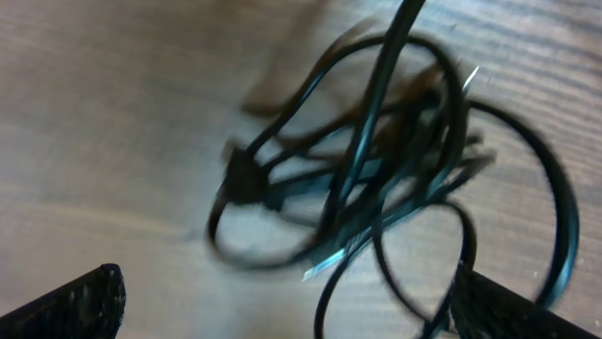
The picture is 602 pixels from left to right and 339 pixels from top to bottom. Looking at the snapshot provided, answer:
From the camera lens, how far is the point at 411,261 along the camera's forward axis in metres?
0.21

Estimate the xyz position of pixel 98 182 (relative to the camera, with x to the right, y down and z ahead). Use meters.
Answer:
(-0.120, 0.007, 0.198)

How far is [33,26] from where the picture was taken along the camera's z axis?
0.507 feet

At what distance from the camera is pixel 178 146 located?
18.2 centimetres

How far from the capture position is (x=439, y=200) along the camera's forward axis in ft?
0.61

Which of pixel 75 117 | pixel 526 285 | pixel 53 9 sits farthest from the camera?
pixel 526 285

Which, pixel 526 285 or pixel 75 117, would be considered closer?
pixel 75 117

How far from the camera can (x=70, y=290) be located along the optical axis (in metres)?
0.07

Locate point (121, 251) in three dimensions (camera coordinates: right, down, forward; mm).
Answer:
(-121, 56, 225)

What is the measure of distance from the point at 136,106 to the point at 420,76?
141mm

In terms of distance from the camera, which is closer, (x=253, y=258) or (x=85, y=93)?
(x=85, y=93)

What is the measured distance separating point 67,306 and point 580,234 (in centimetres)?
23.8

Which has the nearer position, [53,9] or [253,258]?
[53,9]

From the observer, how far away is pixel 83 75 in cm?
16.5

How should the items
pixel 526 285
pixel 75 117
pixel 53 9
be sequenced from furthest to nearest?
1. pixel 526 285
2. pixel 75 117
3. pixel 53 9

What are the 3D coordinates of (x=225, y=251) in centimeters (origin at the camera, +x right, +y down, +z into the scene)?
(-4.8, 5.3, 21.8)

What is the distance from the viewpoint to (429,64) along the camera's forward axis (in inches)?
5.94

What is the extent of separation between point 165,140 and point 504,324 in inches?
6.52

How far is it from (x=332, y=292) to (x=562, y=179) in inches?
5.77

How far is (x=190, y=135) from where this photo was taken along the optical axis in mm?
178

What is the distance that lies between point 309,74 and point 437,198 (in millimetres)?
96

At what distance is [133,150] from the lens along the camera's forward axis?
18.5 cm

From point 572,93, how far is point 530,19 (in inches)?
1.62
